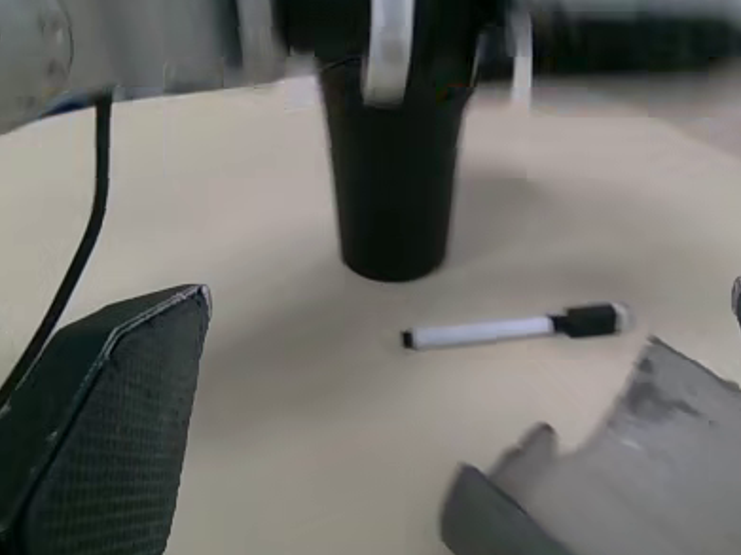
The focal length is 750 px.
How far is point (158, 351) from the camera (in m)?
0.08
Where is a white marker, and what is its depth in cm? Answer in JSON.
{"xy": [592, 321], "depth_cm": 34.1}
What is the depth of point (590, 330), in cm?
33.9
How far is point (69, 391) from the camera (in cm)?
6.6
